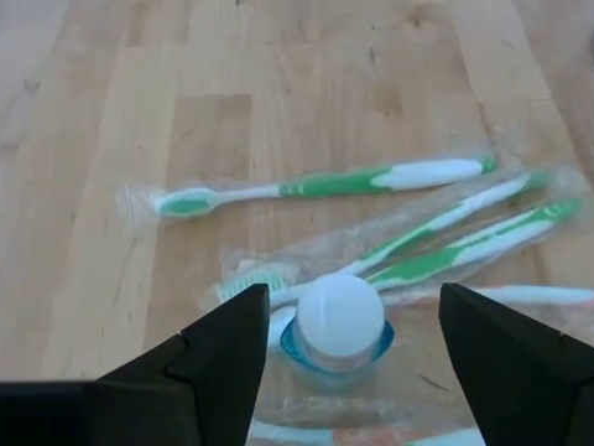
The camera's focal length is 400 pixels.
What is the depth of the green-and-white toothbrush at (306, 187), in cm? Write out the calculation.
True span ≈ 18.4 cm
Endpoints: (154, 206), (495, 165)
Apparent span = √((495 − 154)² + (206 − 165)²) = 343 px
Distance from the camera = focal length × true span ÷ apparent span = 400 × 18.4 ÷ 343 = 21.5 cm
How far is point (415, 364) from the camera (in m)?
0.178
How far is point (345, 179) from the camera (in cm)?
21.7
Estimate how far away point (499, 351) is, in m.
0.077
